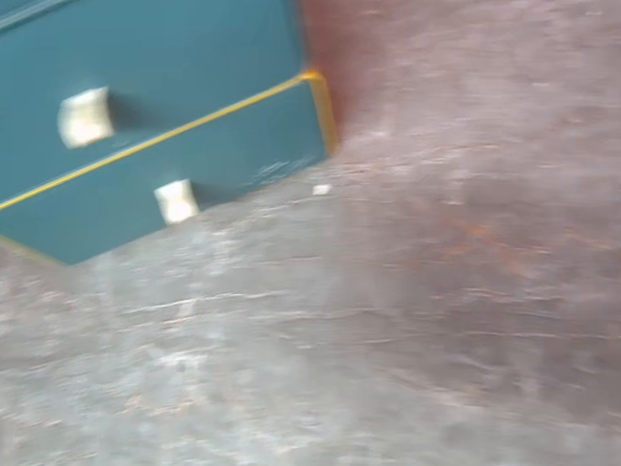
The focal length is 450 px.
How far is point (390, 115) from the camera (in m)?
0.29
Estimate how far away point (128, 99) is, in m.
0.19
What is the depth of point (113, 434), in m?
0.25
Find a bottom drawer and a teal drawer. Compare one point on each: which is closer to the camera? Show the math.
Bottom drawer: pixel (236, 150), depth ≈ 24.4 cm
Teal drawer: pixel (188, 36), depth ≈ 17.2 cm
Depths: 17.2 < 24.4
Closer to the camera: teal drawer
